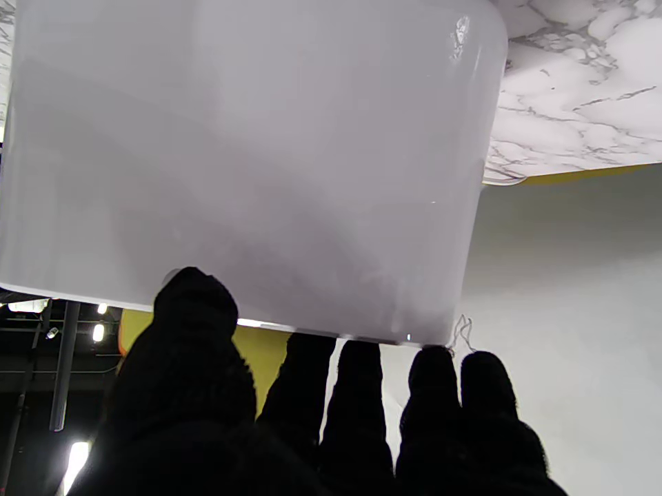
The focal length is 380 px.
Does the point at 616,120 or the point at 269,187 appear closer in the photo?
the point at 269,187

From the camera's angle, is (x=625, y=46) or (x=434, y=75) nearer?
(x=434, y=75)

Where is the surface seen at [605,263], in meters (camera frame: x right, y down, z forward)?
(0.375, 0.021, 0.493)

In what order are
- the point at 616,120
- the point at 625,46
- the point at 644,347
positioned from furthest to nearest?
the point at 644,347
the point at 616,120
the point at 625,46

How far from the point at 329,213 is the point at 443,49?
7.6cm

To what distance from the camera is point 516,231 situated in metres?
0.625

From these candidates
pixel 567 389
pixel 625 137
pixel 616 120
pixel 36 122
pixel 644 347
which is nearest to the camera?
pixel 36 122

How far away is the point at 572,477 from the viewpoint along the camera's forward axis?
0.467 meters

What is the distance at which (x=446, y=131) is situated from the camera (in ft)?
0.478

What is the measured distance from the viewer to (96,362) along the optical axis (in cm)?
551.4

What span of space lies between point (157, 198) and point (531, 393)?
1.924ft

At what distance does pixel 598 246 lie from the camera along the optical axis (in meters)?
0.506

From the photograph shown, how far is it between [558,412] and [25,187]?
2.008 feet

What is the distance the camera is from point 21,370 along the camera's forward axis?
4.998 meters

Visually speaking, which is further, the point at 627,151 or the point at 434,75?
the point at 627,151

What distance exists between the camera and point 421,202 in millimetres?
145

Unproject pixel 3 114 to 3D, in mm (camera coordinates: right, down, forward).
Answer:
(-451, -183, 544)

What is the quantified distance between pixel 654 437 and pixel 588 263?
8.83 inches

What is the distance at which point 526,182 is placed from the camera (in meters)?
0.639

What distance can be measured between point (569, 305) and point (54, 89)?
59.6 centimetres

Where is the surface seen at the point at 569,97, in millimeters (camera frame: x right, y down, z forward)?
(162, -102, 250)

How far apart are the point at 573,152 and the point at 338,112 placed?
0.985ft

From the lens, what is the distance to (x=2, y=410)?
14.780 ft
